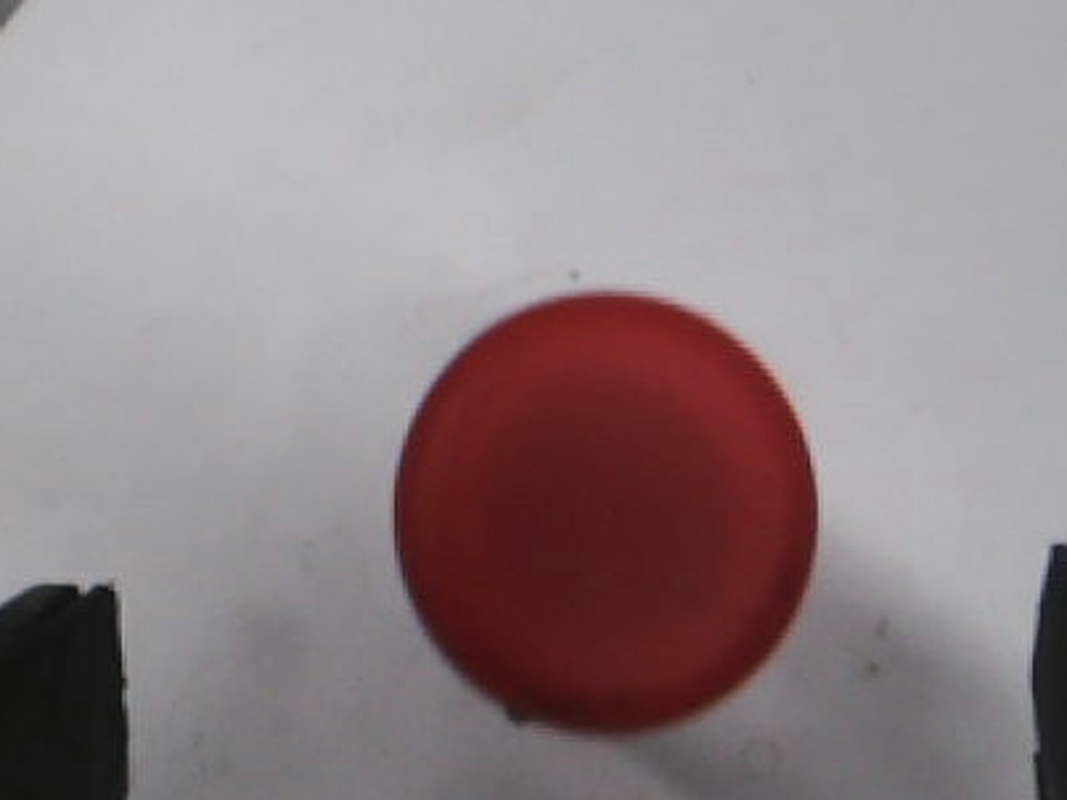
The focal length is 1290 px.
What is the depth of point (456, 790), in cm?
18.3
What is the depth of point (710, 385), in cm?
12.0
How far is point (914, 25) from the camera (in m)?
0.208
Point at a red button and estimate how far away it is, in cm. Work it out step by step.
Location: (607, 488)
Edge pixels: (604, 295), (604, 729)
Span in the image = 729 - 295 = 434 px
Real span ≈ 3.9 cm
Depth = focal length * real span / span in the image = 1290 * 3.9 / 434 = 11.6 cm
